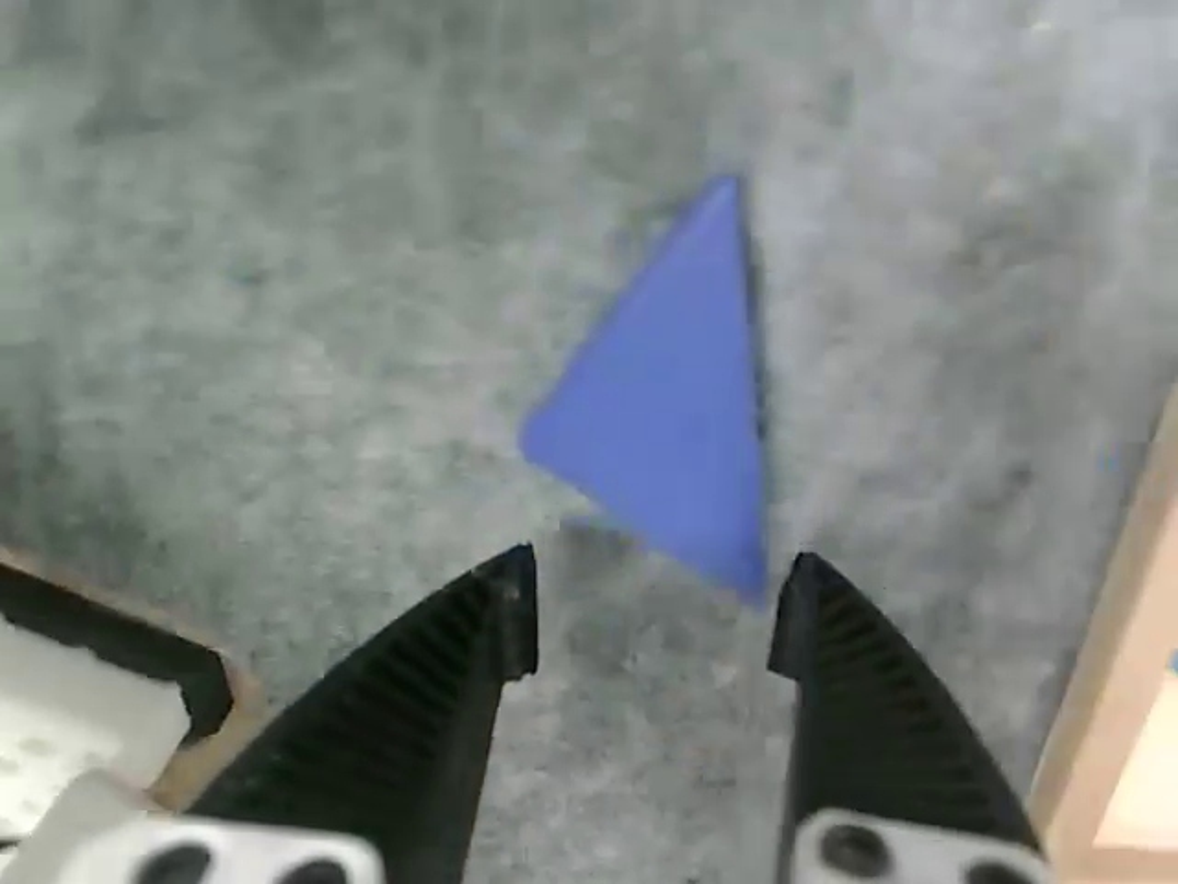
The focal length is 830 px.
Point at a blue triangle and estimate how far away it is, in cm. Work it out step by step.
Position in the image: (648, 418)
Edges: (540, 405), (755, 389)
Apparent span = √((755 − 540)² + (405 − 389)²) = 216 px
Physical span ≈ 3.1 cm
Depth = focal length × physical span / apparent span = 830 × 3.1 / 216 = 11.9 cm
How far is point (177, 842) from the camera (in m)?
0.071
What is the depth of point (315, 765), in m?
0.084
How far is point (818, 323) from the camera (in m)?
0.121
